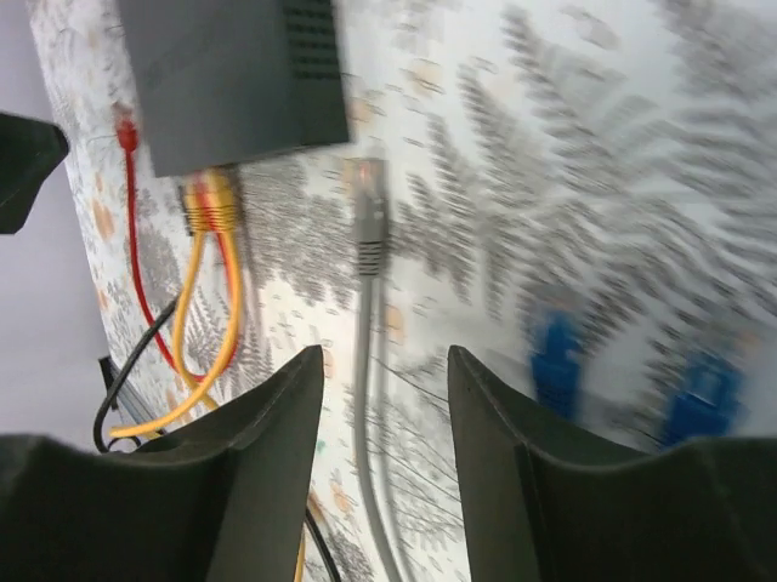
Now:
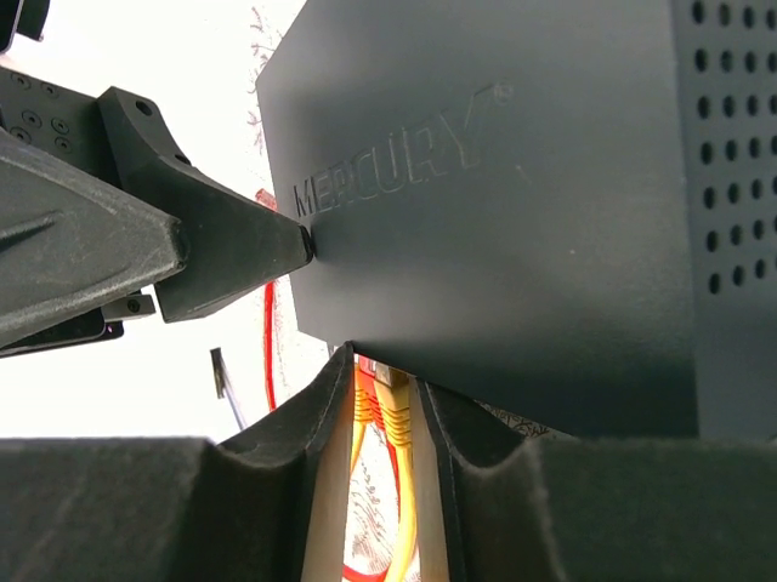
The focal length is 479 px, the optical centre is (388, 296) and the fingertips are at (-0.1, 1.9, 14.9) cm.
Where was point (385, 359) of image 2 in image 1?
[205, 165]
